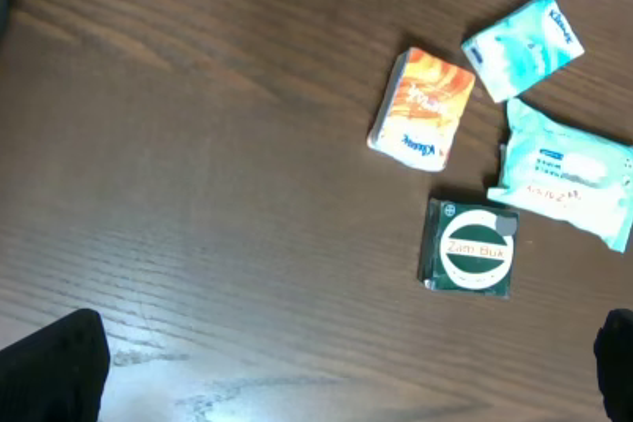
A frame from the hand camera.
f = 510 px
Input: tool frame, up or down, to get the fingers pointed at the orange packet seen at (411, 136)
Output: In the gripper's own frame, the vertical direction toward the orange packet seen at (411, 136) is down.
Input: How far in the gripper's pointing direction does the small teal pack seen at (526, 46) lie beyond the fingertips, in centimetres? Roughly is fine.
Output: Approximately 30 centimetres.
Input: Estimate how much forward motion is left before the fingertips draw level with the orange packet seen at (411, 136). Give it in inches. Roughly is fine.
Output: 10 inches ahead.
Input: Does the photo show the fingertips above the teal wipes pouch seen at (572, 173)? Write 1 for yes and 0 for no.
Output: 0.
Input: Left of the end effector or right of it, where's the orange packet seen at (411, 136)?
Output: For the orange packet seen at (411, 136), it's right.
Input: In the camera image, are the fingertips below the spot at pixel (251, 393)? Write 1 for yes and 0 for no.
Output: 0.
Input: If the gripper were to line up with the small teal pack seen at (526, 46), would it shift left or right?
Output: Right, I think.
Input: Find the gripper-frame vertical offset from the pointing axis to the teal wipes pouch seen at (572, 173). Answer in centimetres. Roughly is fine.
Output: For the arm to point straight at the teal wipes pouch seen at (572, 173), its up/down shift in gripper coordinates is 10 centimetres down.
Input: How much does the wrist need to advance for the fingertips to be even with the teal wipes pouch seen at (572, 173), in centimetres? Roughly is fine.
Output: The teal wipes pouch seen at (572, 173) is 26 centimetres ahead.
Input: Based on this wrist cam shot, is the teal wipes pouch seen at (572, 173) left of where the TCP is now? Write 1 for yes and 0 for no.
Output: 0
